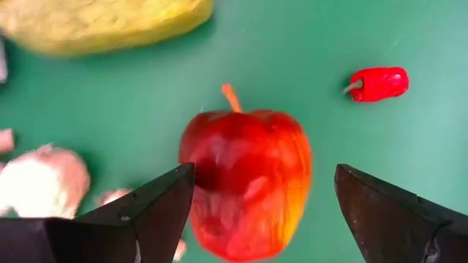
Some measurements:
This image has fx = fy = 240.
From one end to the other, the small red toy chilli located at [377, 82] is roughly 4.2 centimeters.
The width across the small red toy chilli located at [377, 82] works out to 2.5 centimeters.
